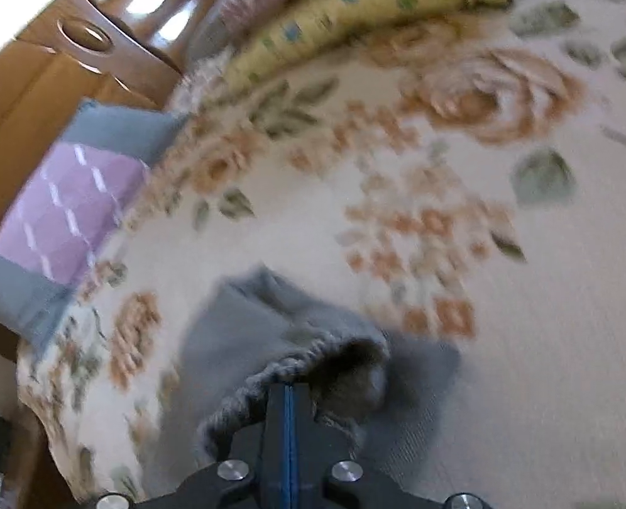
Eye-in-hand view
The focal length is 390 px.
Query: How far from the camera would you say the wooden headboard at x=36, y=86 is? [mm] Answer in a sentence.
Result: From the lens, the wooden headboard at x=36, y=86 is about 777 mm away.
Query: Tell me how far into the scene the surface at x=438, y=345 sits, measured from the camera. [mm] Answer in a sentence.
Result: The surface at x=438, y=345 lies at roughly 188 mm from the camera.
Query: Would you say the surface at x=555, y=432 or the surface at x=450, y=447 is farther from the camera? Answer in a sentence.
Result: Checking the surface at x=555, y=432 against the surface at x=450, y=447, the farther from the camera turns out to be the surface at x=450, y=447.
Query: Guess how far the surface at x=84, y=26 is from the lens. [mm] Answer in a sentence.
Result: Measured from the camera, the surface at x=84, y=26 is 858 mm away.
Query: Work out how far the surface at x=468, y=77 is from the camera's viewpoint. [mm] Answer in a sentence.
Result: The depth of the surface at x=468, y=77 is 300 mm.
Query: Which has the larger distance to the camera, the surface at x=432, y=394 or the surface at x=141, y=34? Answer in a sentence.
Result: Between the surface at x=141, y=34 and the surface at x=432, y=394, the one that lies farther from the camera is the surface at x=141, y=34.
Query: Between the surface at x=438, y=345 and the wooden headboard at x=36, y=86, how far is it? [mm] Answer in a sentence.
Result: The real-world distance between the wooden headboard at x=36, y=86 and the surface at x=438, y=345 is approximately 1120 mm.
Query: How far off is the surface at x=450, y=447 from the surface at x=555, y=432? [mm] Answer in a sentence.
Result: The vector from the surface at x=555, y=432 to the surface at x=450, y=447 has a length of 51 mm.
